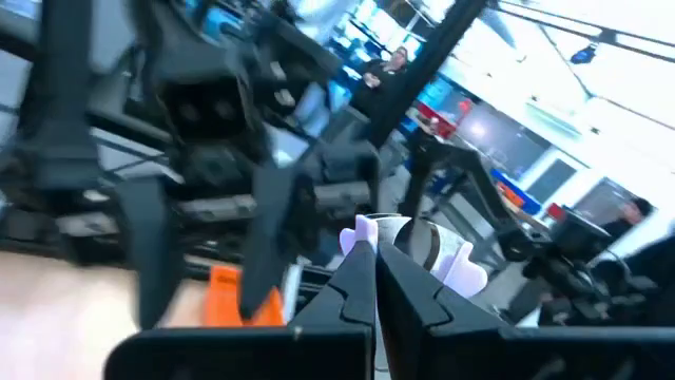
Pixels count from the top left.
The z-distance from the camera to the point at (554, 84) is 415.3 cm.
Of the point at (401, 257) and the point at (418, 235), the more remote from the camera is the point at (418, 235).
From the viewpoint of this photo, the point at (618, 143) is 389.1 cm away.
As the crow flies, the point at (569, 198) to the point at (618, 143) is 83.3 cm.
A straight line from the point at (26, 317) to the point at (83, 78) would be 28.1 cm long.
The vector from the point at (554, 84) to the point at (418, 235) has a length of 497.5 cm.
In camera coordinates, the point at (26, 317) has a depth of 38.4 cm.
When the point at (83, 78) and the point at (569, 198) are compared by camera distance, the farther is the point at (569, 198).
